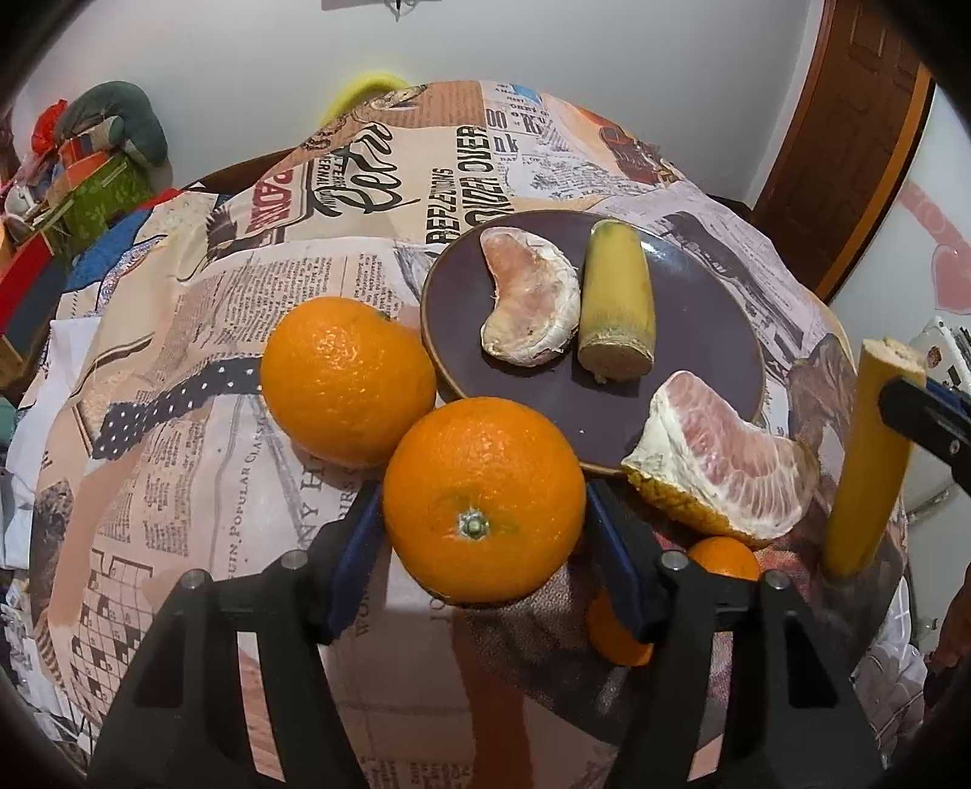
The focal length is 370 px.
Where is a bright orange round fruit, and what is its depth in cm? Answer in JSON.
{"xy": [483, 483], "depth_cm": 9.2}
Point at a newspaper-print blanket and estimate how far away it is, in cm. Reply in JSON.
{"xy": [170, 470], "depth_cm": 11.8}
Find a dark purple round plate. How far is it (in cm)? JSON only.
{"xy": [706, 335], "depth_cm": 19.3}
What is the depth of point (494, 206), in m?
0.288
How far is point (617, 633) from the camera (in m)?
0.092
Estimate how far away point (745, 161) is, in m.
1.463
